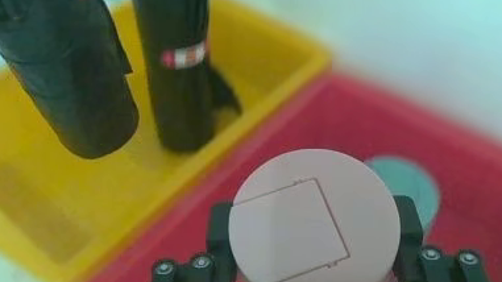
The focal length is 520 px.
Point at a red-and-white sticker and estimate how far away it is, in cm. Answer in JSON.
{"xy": [186, 57], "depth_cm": 33.2}
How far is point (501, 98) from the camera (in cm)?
32.0
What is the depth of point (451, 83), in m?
0.338
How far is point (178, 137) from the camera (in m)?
0.377
